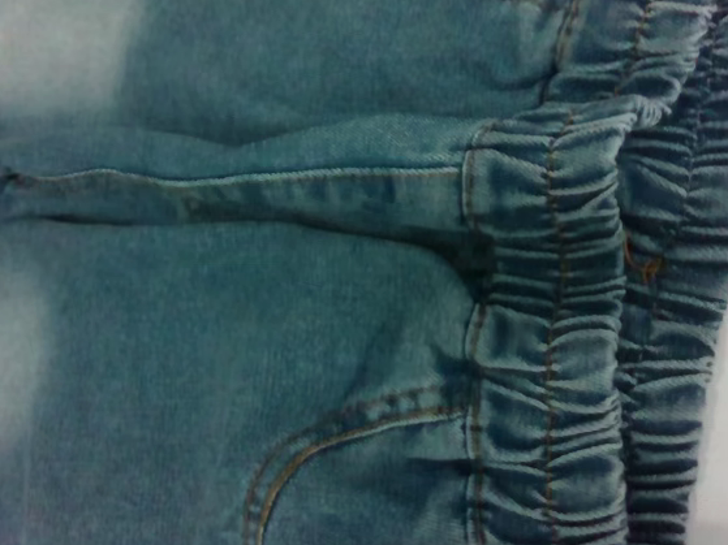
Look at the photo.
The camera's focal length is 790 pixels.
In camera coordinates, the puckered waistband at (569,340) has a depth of 0.20 m.
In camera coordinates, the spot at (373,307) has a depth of 0.24 m.
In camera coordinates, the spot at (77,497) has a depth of 0.30 m.
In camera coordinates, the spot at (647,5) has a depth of 0.23 m.
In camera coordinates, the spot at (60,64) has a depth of 0.38 m.
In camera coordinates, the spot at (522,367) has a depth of 0.21 m.
